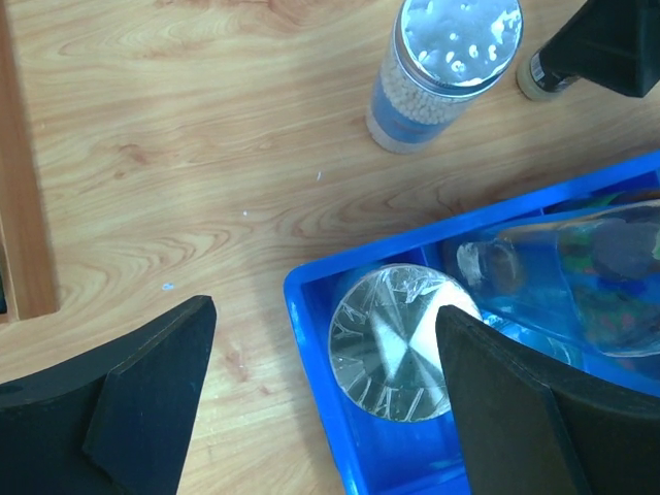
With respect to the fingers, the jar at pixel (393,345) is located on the right.
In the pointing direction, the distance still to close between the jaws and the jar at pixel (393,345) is 0.4 inches.
